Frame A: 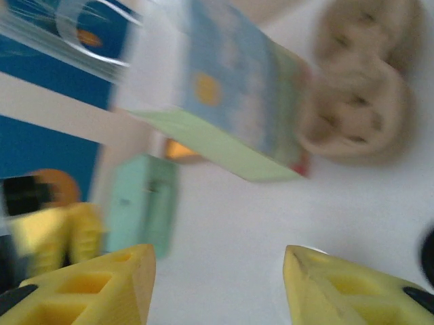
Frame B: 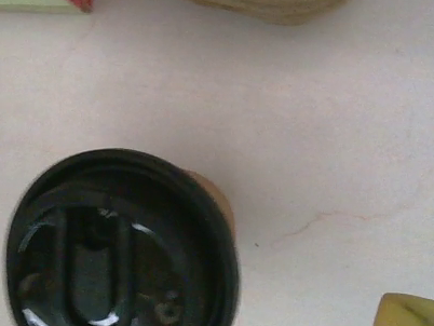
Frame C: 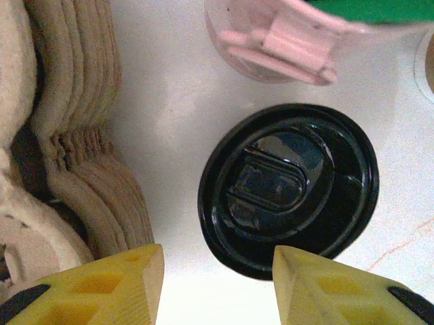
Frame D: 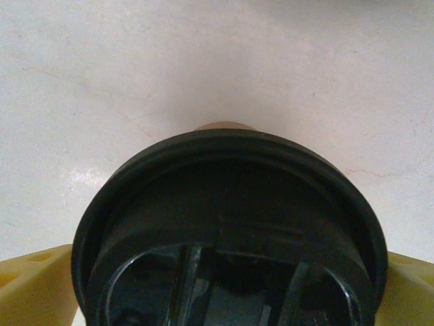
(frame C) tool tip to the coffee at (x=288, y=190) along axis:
60 millimetres
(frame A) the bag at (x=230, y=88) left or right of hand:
right
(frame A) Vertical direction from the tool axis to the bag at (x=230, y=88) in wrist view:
up
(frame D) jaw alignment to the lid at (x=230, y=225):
2 millimetres right / 38 millimetres up
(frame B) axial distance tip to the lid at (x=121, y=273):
34 millimetres
